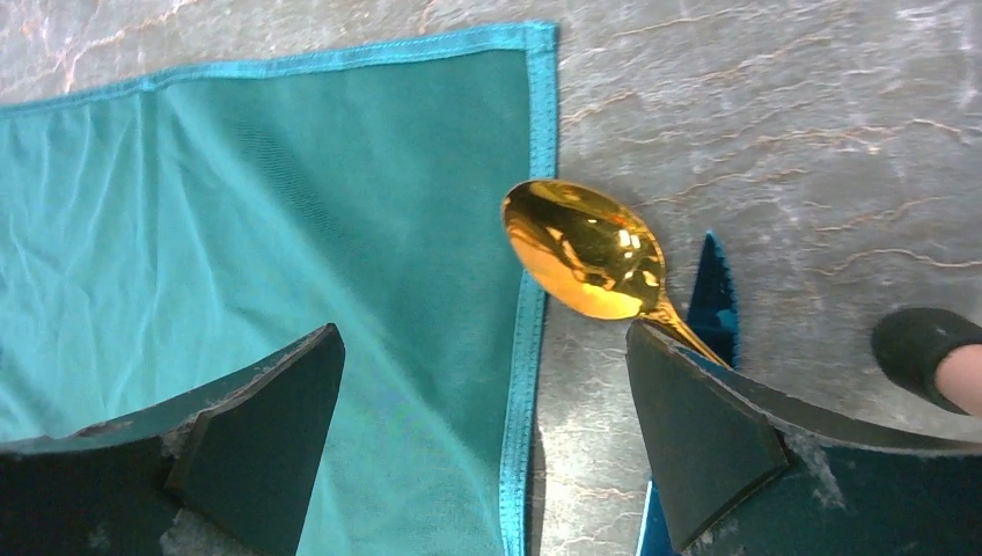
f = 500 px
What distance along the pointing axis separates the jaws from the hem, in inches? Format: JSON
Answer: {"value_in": 0.4}
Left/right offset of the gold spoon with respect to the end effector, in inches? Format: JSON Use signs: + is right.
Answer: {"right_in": 1.2}
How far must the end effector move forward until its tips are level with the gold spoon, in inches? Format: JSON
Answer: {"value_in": 0.7}
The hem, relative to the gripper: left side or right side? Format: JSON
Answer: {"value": "right"}
